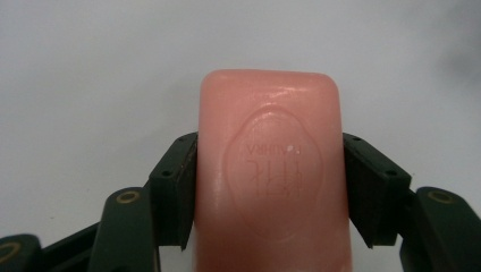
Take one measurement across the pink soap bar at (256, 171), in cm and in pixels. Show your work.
Actual size ≈ 4.8 cm
Edges: (197, 171), (343, 171)
Size in the image = 343 − 197 = 146 px
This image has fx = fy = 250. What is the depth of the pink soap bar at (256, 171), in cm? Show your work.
Distance = focal length × actual size ÷ size in the image = 250 × 4.8 ÷ 146 = 8.2 cm
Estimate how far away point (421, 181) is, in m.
0.122
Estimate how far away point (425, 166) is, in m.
0.124
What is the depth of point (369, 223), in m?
0.075
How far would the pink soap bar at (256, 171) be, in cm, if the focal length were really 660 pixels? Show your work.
Distance = focal length × actual size ÷ size in the image = 660 × 4.8 ÷ 146 = 21.7 cm
